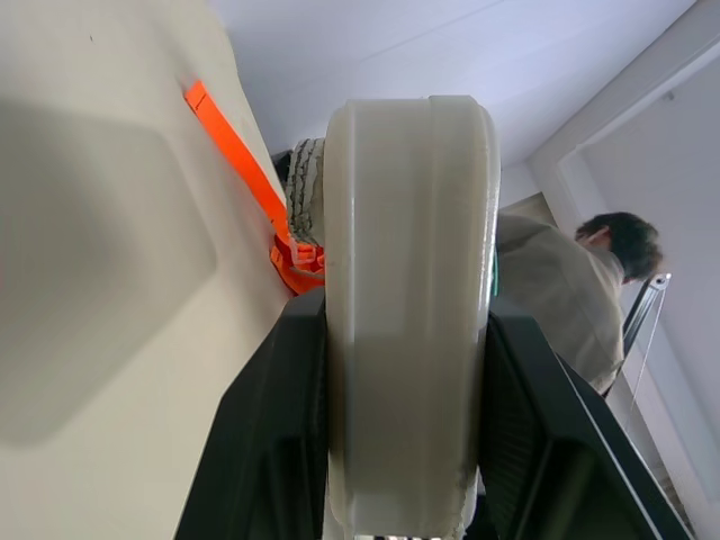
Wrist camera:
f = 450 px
Query: Distance between pixel (486, 314) and pixel (179, 172) please
(in inches)
Result: 12.6
Query: Can you estimate how far pixel (381, 519) is from pixel (411, 439)? (in inches)
Result: 0.7
Query: In this picture, how far from the camera is pixel (486, 314)? (in inches)
Result: 2.9
